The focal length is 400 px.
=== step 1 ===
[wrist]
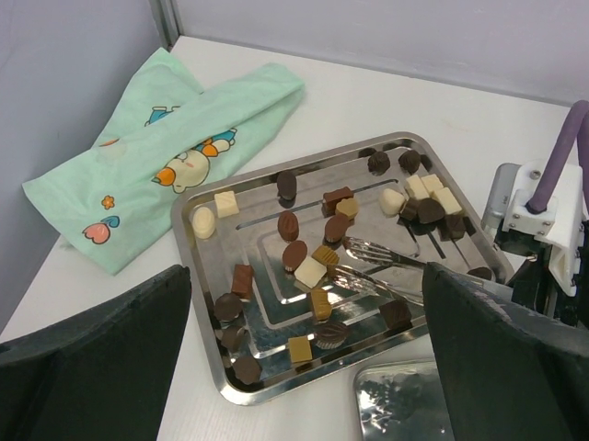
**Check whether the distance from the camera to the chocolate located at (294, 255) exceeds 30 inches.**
nope

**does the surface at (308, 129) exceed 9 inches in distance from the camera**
yep

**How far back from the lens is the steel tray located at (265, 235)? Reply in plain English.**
It's about 18.5 inches away.

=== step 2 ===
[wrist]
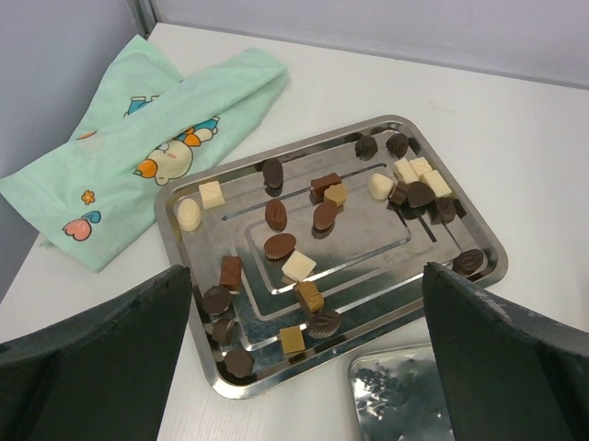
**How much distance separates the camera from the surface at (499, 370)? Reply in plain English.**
I'd say 3.4 inches.

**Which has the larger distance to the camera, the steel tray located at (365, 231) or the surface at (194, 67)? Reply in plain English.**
I think the surface at (194, 67).

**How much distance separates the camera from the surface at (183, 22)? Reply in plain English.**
It's 25.3 inches away.

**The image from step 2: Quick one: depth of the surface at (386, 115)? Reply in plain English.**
Maybe 21.1 inches.

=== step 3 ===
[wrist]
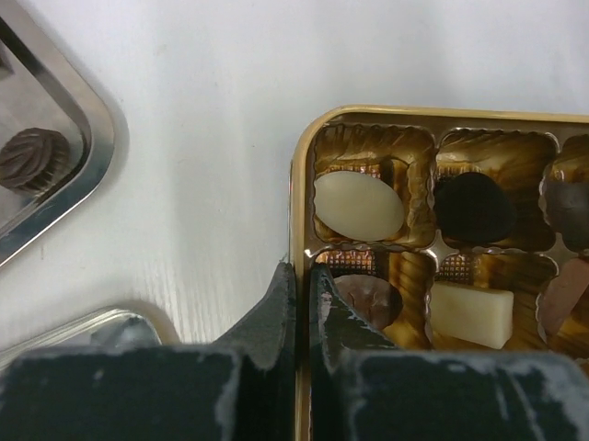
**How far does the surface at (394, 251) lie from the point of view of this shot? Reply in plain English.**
It's 6.3 inches away.

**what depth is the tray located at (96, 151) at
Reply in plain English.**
That's 7.8 inches.

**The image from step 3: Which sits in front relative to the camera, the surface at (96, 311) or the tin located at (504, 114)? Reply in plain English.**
Should be the tin located at (504, 114).

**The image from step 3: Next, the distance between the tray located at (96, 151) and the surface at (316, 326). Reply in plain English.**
~6.4 inches

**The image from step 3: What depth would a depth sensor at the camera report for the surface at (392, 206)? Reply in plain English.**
The surface at (392, 206) sits about 6.3 inches away.

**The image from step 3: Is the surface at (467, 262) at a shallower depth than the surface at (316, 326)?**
nope

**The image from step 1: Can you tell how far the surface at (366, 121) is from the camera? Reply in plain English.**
Looks like 22.3 inches.

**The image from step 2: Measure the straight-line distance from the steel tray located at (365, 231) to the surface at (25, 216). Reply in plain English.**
Estimated: 14.4 inches.

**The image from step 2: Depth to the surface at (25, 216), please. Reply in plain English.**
Roughly 16.7 inches from the viewpoint.

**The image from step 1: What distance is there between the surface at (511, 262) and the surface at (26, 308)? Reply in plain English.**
approx 21.2 inches

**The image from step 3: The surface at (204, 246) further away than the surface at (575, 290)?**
yep

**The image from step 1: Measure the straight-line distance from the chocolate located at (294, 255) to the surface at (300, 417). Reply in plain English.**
My estimate is 6.4 inches.

